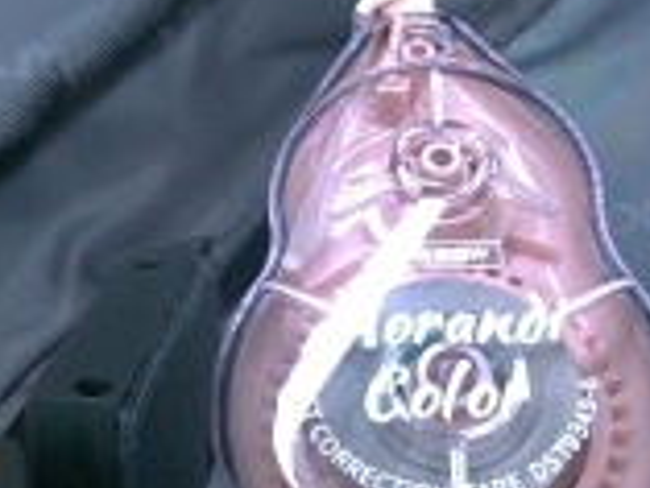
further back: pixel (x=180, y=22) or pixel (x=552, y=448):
pixel (x=180, y=22)
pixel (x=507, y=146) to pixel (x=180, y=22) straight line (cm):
7.5
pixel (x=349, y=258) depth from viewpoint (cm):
8.6
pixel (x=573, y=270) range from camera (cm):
8.4
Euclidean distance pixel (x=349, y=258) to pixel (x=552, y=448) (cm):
2.6
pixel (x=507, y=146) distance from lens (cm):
9.3
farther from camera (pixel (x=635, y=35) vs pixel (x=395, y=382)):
pixel (x=635, y=35)
